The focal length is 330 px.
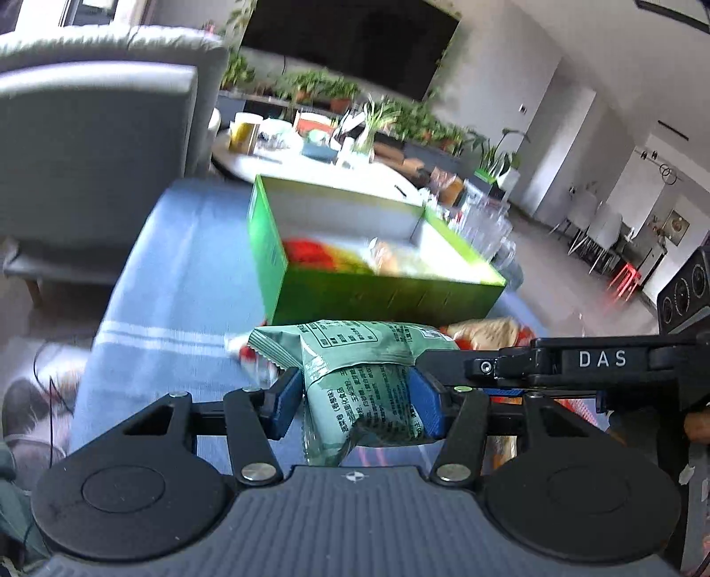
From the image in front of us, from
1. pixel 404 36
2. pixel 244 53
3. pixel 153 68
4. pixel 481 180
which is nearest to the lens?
pixel 153 68

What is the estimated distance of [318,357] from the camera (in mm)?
144

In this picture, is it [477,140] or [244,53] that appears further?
[477,140]

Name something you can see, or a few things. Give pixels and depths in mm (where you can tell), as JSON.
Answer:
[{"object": "small red-and-white packet", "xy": [249, 353]}, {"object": "green box", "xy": [382, 293], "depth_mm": 309}, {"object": "green snack bag", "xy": [359, 377], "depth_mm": 140}]

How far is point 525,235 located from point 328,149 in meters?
3.010

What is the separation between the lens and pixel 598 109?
9.891ft

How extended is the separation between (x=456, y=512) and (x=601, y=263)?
508.9cm

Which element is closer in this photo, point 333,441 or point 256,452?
point 256,452

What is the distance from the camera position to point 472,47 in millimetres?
2245

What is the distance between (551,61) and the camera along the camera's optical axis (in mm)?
2478

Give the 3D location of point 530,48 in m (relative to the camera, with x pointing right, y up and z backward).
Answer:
(1.802, 2.554, -2.329)

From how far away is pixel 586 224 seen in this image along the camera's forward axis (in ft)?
11.599

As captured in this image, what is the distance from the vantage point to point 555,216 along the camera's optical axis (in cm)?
406.8

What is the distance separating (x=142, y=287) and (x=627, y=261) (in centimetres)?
528.5

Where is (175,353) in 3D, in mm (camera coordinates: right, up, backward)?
(-136, -43, -224)

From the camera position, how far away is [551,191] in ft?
12.321

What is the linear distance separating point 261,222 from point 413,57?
273.0 centimetres

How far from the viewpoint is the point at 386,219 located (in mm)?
500
